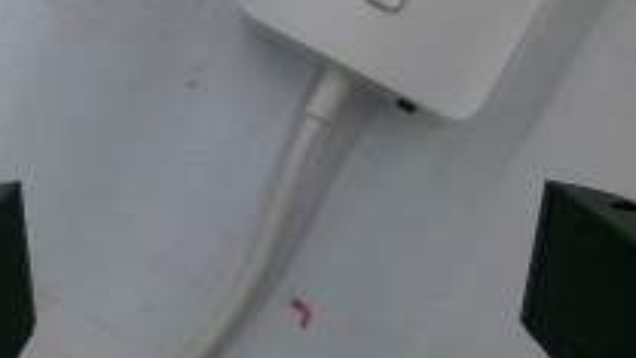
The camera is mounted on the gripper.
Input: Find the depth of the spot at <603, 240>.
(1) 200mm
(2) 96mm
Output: (2) 96mm
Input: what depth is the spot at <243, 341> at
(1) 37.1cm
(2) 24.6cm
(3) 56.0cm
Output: (2) 24.6cm
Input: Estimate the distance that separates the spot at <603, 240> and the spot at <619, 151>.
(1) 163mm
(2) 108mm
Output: (1) 163mm
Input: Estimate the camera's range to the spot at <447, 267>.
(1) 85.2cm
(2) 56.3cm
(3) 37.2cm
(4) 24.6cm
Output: (4) 24.6cm
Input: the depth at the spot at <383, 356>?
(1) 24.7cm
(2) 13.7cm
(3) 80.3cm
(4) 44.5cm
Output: (1) 24.7cm
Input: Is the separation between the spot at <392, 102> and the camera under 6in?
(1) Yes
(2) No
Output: (2) No
